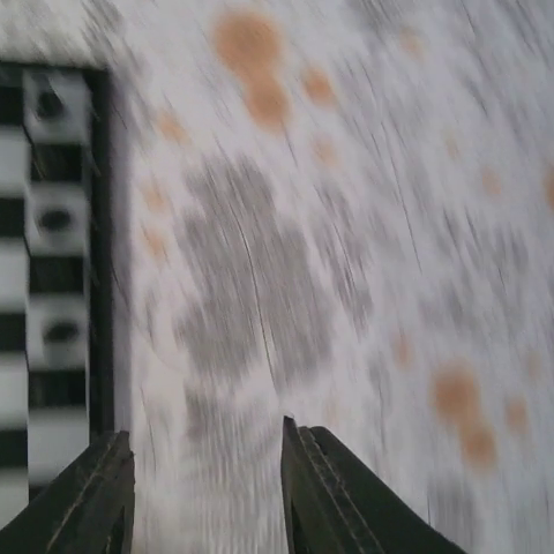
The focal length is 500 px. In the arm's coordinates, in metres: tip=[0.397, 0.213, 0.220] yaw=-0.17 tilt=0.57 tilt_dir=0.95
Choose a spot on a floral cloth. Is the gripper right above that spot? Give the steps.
Floral cloth: pixel (362, 283)
Spot straight below the gripper: (129, 359)
Error right in the image ~ 0.155 m
Error up in the image ~ 0.046 m
Image right, in the arm's axes = (cos(yaw), sin(yaw)) = (cos(-0.17), sin(-0.17)) = (0.986, -0.169)
Image up, in the arm's axes = (-sin(yaw), cos(yaw)) = (0.169, 0.986)
Move = error right * image right + error up * image up = 0.155 * (0.986, -0.169) + 0.046 * (0.169, 0.986) = (0.161, 0.019) m
Goal = tip + move = (0.397, 0.213) + (0.161, 0.019) = (0.558, 0.232) m
Distance to move = sqrt(0.161**2 + 0.019**2) = 0.162 m
Lined up (within 0.02 m)? 0.162 >= 0.02, so no
